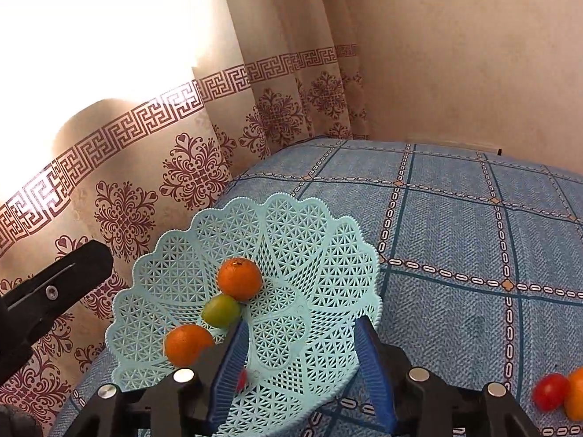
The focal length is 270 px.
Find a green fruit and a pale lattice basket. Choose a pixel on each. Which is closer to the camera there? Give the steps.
Green fruit: at (221, 310), depth ~ 20.9 cm
Pale lattice basket: at (326, 245), depth ~ 23.0 cm
Comparison: 20.9 < 23.0
Closer to the camera: green fruit
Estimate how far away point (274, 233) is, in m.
0.262
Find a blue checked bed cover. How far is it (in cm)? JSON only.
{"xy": [502, 236], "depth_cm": 22.8}
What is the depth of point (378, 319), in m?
0.141
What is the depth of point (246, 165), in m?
0.502
